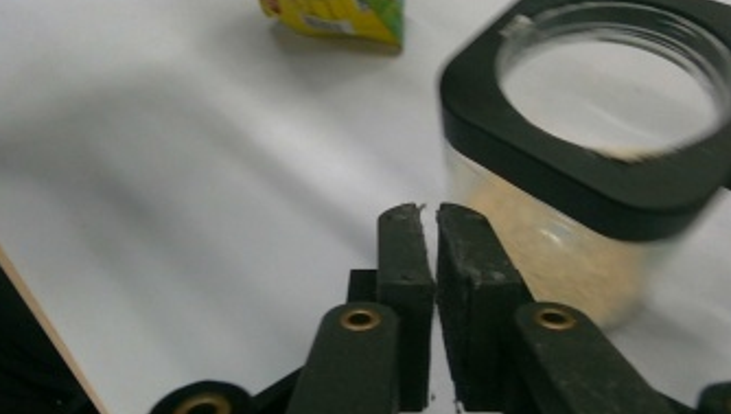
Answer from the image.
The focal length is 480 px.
Work out how far pixel (x=670, y=156) is from pixel (x=36, y=301). Measure in meters. Return JSON. -> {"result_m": 0.25}
How far is pixel (x=445, y=101) from where the picture was taken? Measure in meters. Return JSON. -> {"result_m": 0.12}
Please identify which of pixel (x=670, y=156) and pixel (x=320, y=224) is nearest the camera. Return JSON. -> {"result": "pixel (x=670, y=156)"}
Tell me the distance between the camera and pixel (x=33, y=112). Measure in meters. Return JSON. -> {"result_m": 0.30}
Given pixel (x=292, y=336) and pixel (x=36, y=301), return the one farther from the camera. Return JSON. -> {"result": "pixel (x=36, y=301)"}
How far does the camera sit from pixel (x=375, y=193)? Measure in meters. Return JSON. -> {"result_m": 0.21}
How distant is pixel (x=292, y=336) from pixel (x=33, y=112)? Measure in meters. Return JSON. -> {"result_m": 0.23}
